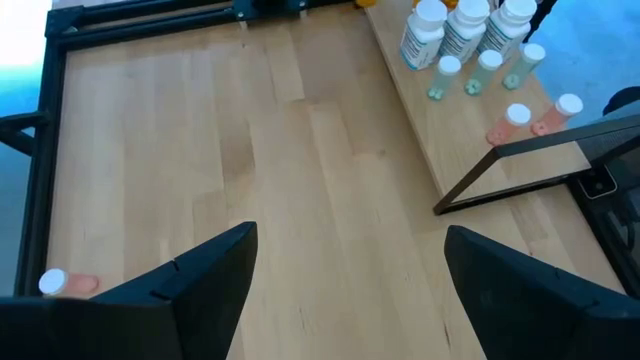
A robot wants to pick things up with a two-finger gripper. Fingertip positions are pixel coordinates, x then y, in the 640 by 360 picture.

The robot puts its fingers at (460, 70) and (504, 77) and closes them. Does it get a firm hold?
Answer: Yes

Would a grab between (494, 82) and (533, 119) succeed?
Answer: No

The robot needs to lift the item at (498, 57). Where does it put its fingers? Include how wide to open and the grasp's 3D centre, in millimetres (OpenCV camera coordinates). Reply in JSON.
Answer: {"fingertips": [[465, 66], [499, 82]], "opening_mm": 48, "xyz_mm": [211, -144, 424]}

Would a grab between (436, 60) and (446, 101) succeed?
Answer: Yes

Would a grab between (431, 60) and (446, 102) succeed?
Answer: Yes

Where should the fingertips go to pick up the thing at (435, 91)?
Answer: [[425, 74], [460, 86]]

